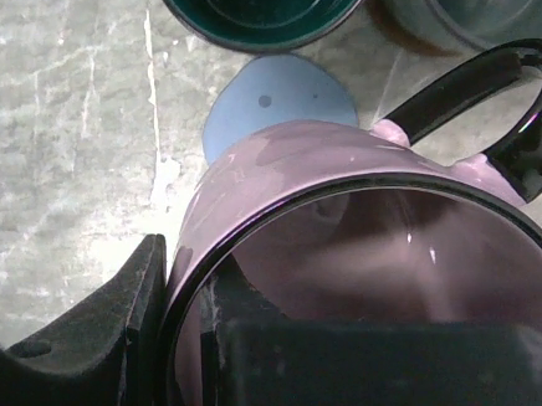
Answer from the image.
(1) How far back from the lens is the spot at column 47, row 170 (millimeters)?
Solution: From the lens, the spot at column 47, row 170 is about 304 mm away.
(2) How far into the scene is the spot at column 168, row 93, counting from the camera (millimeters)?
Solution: The distance between the lens and the spot at column 168, row 93 is 292 mm.
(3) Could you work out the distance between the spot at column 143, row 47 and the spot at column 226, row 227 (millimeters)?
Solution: The segment joining the spot at column 143, row 47 and the spot at column 226, row 227 has a length of 208 mm.
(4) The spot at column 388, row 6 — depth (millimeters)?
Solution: Relative to the camera, the spot at column 388, row 6 sits at a depth of 272 mm.
